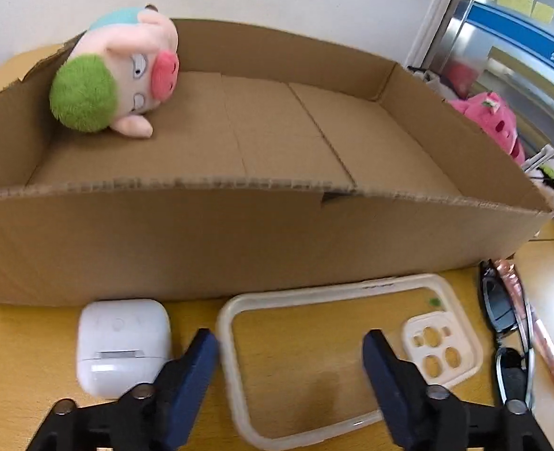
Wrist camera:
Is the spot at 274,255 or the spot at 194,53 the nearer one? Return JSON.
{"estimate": "spot at 274,255"}

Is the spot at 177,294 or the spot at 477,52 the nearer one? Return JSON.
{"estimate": "spot at 177,294"}

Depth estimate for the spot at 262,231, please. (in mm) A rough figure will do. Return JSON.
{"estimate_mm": 95}

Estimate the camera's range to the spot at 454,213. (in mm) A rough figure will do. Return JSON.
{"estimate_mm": 115}

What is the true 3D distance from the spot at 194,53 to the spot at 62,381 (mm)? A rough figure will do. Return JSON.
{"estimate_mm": 379}

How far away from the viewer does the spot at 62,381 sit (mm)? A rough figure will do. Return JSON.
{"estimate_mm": 89}

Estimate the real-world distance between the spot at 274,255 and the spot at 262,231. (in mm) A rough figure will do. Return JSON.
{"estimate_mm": 19}

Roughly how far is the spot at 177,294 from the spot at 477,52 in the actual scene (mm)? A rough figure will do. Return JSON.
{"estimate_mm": 1136}

